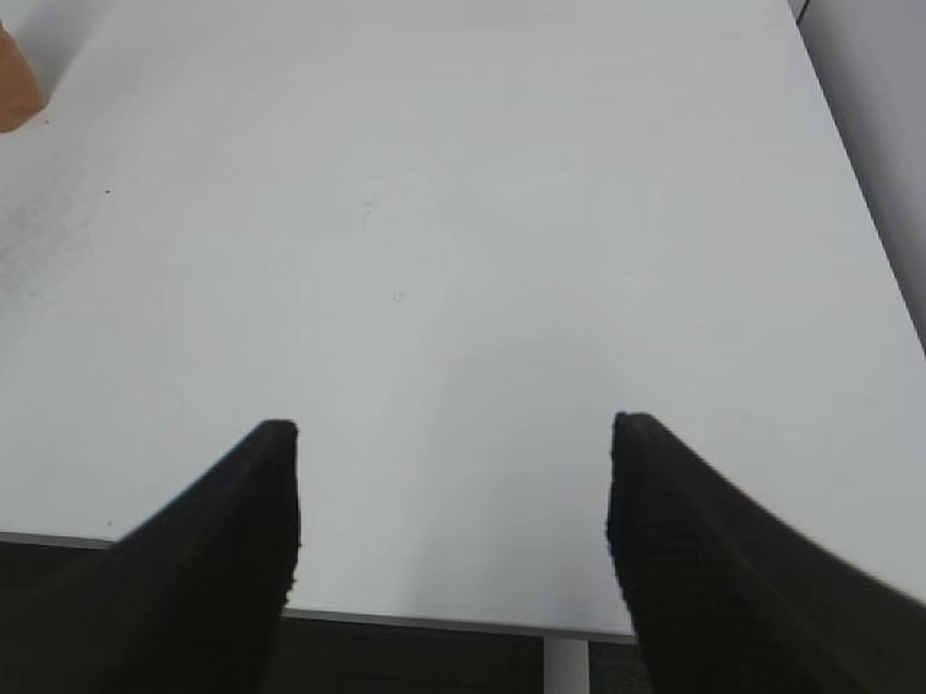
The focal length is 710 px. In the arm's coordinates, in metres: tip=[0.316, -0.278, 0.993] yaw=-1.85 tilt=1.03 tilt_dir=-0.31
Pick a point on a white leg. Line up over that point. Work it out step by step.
White leg: at (565, 667)
Where the gripper would land: (431, 679)
Offset right in the image ≈ 0.065 m
Offset up in the image ≈ 0.010 m
Image right, in the arm's axes = (cos(yaw), sin(yaw)) = (cos(-1.85), sin(-1.85)) = (-0.276, -0.961)
Image up, in the arm's axes = (-sin(yaw), cos(yaw)) = (0.961, -0.276)
Move = offset right × image right + offset up × image up = 0.065 × (-0.276, -0.961) + 0.010 × (0.961, -0.276) = (-0.008, -0.065) m
Target = tip + move = (0.316, -0.278) + (-0.008, -0.065) = (0.308, -0.343) m
Distance to move = √((-0.008)² + (-0.065)²) = 0.065 m
Already lined up (within 0.02 m)? 0.065 ≥ 0.02, so no
